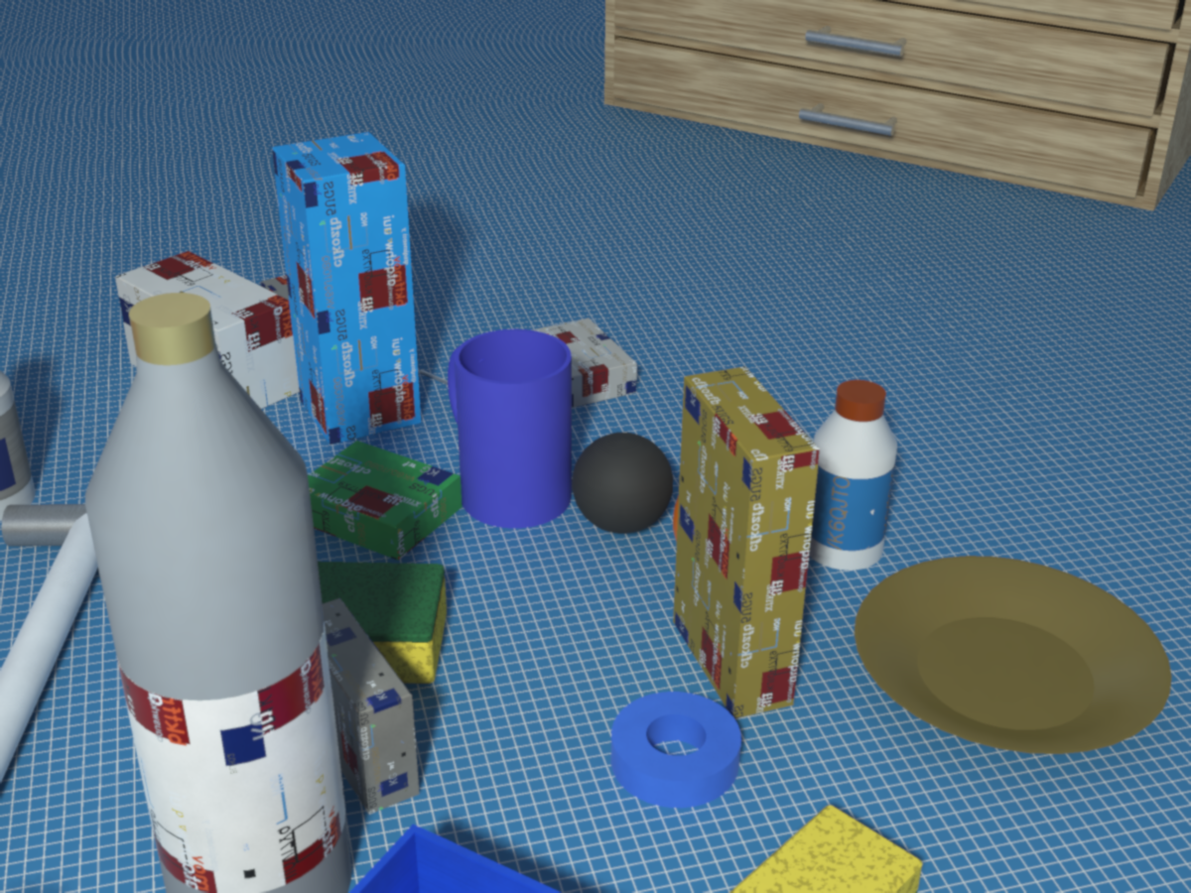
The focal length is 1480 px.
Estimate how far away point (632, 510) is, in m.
0.941
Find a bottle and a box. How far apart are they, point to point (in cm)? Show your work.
Bottle: pixel (853, 479), depth ~ 90.9 cm
Box: pixel (742, 538), depth ~ 76.4 cm
Gap across the image ~ 8.7 cm
Depth gap = 90.9 - 76.4 = 14.5 cm
Distance = sqrt(gap across the image**2 + depth gap**2) = sqrt(8.7**2 + 14.5**2) = 16.9 cm
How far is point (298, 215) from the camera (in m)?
0.995
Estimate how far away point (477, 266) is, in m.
1.334
